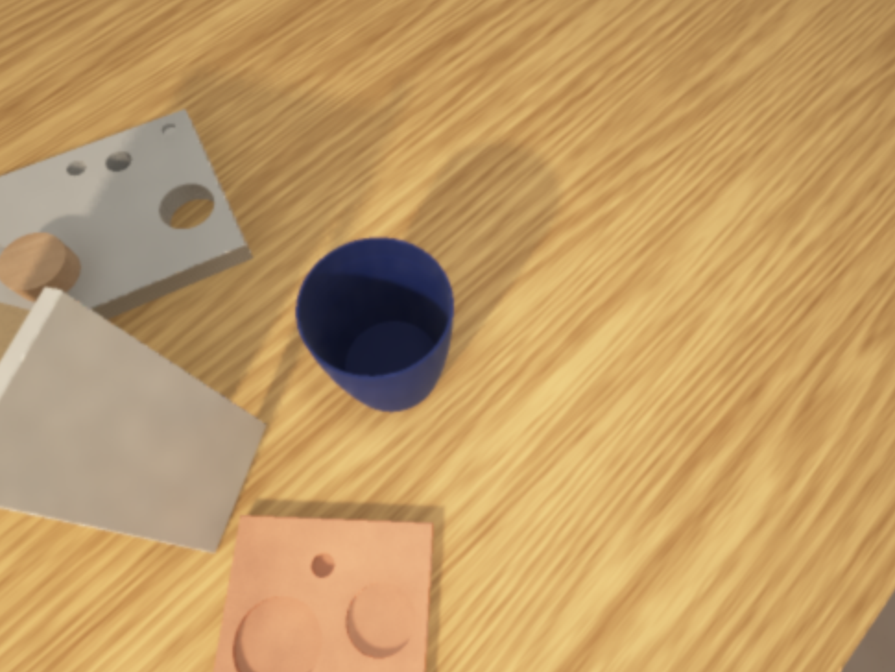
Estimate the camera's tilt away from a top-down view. About 23 degrees
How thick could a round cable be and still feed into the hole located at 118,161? About 16 mm
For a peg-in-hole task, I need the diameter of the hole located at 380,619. About 33 mm
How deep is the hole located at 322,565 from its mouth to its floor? About 6 mm
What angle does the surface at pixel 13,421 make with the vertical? About 11 degrees
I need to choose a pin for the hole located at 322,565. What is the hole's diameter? About 12 mm
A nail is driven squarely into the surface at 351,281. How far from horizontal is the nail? About 5 degrees
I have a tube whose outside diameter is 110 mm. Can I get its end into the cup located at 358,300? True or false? False
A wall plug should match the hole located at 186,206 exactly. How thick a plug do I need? About 34 mm
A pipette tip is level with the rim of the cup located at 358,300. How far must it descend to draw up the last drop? About 76 mm
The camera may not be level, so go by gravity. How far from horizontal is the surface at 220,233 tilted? About 0 degrees
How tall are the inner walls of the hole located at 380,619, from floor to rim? About 4 mm
